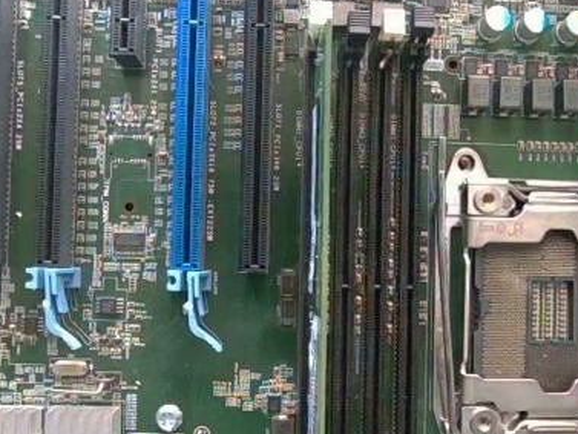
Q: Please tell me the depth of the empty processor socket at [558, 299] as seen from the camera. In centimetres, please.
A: 19.2 centimetres
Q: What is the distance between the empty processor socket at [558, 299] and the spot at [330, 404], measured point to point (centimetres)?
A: 8.1 centimetres
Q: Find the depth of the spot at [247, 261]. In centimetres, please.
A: 18.6 centimetres
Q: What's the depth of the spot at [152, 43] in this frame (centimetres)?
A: 19.8 centimetres
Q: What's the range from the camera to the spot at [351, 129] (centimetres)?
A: 19.4 centimetres
